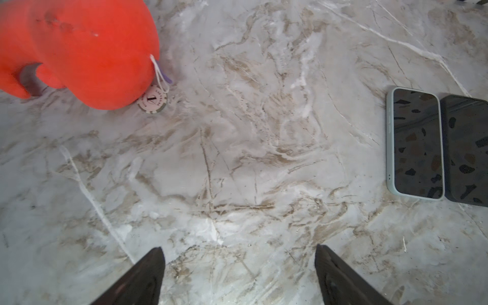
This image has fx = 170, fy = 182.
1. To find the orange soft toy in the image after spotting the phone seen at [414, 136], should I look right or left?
Left
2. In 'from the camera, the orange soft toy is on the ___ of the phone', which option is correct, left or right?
Left
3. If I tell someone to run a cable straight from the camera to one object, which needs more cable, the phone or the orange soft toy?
The phone
